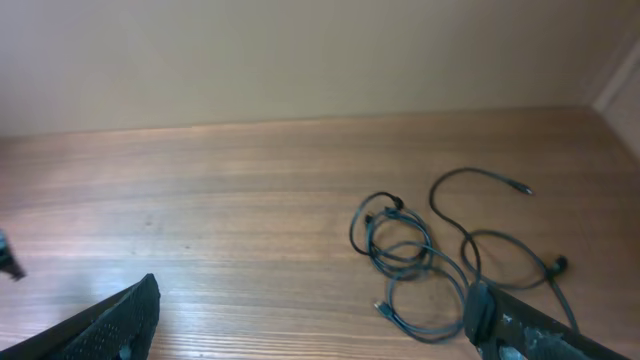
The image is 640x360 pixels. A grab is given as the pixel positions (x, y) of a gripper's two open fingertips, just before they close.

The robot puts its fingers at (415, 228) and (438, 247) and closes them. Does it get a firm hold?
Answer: No

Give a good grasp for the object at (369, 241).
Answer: [[413, 234], [434, 236]]

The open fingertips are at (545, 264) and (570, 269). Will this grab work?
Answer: Yes

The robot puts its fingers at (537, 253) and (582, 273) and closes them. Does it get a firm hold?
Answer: Yes

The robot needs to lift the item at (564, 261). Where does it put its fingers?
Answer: [[545, 259], [569, 276]]

